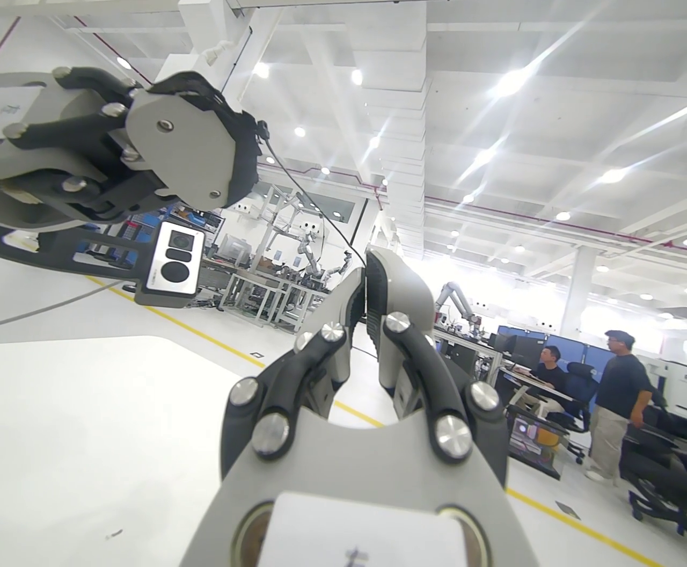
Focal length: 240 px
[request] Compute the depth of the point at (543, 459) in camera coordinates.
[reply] 2.247 m
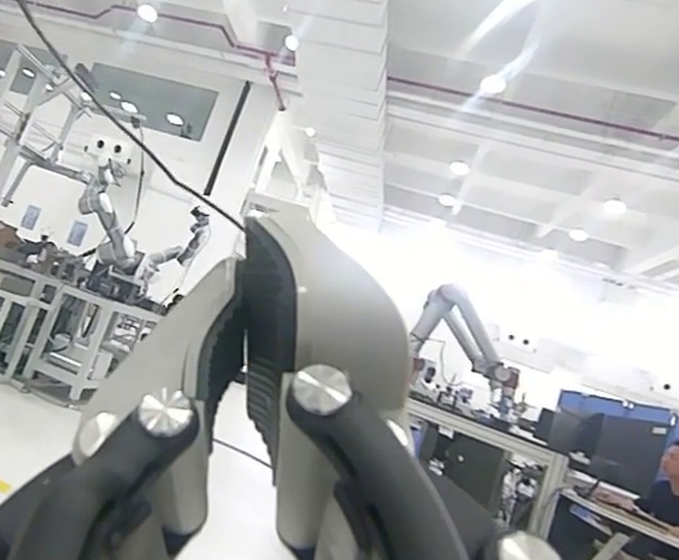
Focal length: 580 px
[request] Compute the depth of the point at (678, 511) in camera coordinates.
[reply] 2.988 m
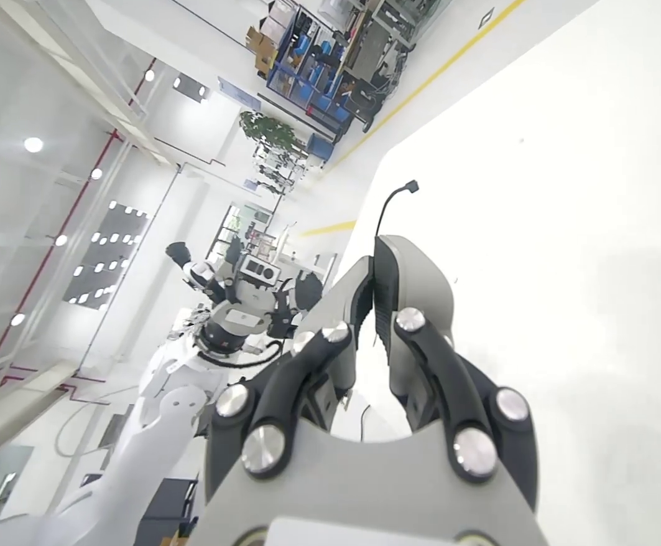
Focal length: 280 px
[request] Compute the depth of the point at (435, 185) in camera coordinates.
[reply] 0.477 m
